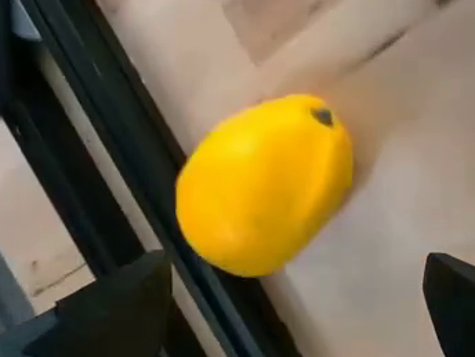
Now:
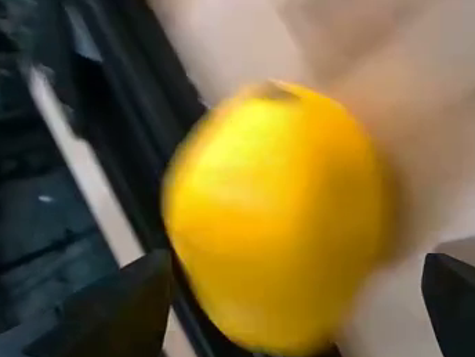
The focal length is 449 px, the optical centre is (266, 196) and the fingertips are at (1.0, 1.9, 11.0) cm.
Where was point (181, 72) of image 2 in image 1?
[124, 56]
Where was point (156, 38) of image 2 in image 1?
[106, 23]
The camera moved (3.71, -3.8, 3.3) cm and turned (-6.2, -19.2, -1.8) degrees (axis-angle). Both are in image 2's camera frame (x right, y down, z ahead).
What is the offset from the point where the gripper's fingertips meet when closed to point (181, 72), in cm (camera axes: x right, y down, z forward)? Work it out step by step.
Match in image 1: (124, 56)
Lens distortion: small
Without the rotation = (124, 56) rotated by (6.2, 19.2, 1.8) degrees = (282, 6)
Parallax in x = 282 − 181 = 101 px
Pixels from centre = 282 − 266 = 16 px
Depth = (focal length × move right − pixels from centre × move ahead) ÷ parallax = (449 × 3.71 − 16 × 3.3) ÷ 101 = (1665.79 − 52.8) ÷ 101 = 1612.99 ÷ 101 = 16.0 cm
Right of the camera = (x − centre x) × depth ÷ focal length = (181 − 266) × 16.0 ÷ 449 = -3.0 cm
Down from the camera = (y − centre y) × depth ÷ focal length = (72 − 196) × 16.0 ÷ 449 = -4.4 cm
From the fingertips = (right, down, depth) − fingertips = (-3.0, -4.4, 16.0) − (1.0, 1.9, 11.0) = (-4.0, -6.3, 5.0) cm
Between the fingers? no
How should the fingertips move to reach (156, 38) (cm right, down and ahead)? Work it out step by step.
Match in image 1: (106, 23)
Lens distortion: small
Without the rotation = (106, 23) rotated by (6.2, 19.2, 1.8) degrees = (265, -26)
Parallax in x = 265 − 156 = 109 px
Pixels from centre = 265 − 266 = -1 px
Depth = (focal length × move right − pixels from centre × move ahead) ÷ parallax = (449 × 3.71 − (-1) × 3.3) ÷ 109 = (1665.79 − (-3.3)) ÷ 109 = 1669.09 ÷ 109 = 15.3 cm
Right of the camera = (x − centre x) × depth ÷ focal length = (156 − 266) × 15.3 ÷ 449 = -3.7 cm
Down from the camera = (y − centre y) × depth ÷ focal length = (38 − 196) × 15.3 ÷ 449 = -5.4 cm
From the fingertips = (right, down, depth) − fingertips = (-3.7, -5.4, 15.3) − (1.0, 1.9, 11.0) = (-4.7, -7.3, 4.3) cm
Between the fingers? no
